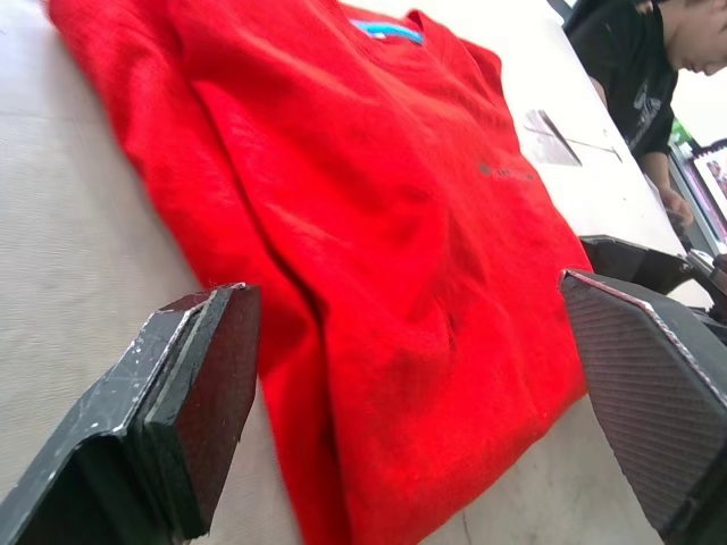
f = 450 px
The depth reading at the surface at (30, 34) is 13 centimeters.
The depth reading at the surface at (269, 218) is 13 centimeters.
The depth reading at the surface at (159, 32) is 14 centimeters.
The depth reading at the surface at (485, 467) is 14 centimeters.
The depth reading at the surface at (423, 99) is 22 centimeters.
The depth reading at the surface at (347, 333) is 12 centimeters.
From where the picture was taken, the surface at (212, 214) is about 12 centimeters away.
